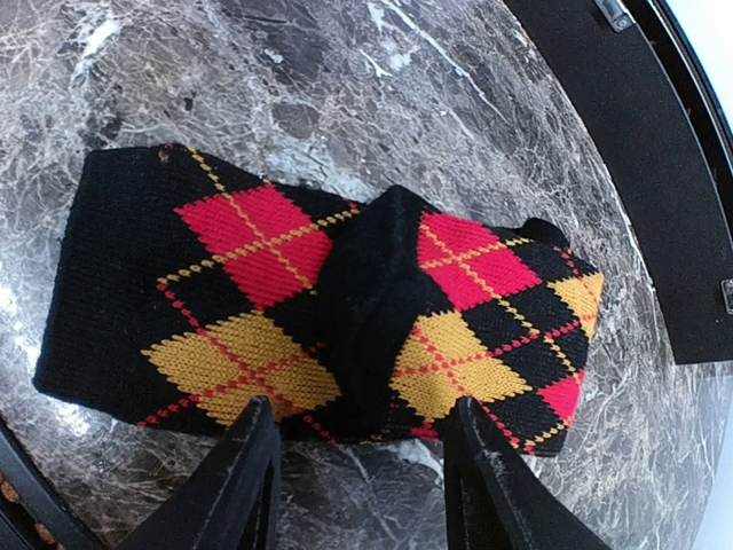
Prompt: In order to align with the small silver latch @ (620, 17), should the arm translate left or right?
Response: Right

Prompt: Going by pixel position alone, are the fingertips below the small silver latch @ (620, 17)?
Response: Yes

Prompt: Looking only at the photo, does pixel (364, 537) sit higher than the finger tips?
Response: No

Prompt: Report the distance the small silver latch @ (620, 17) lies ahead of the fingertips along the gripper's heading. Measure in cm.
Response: 19.0 centimeters

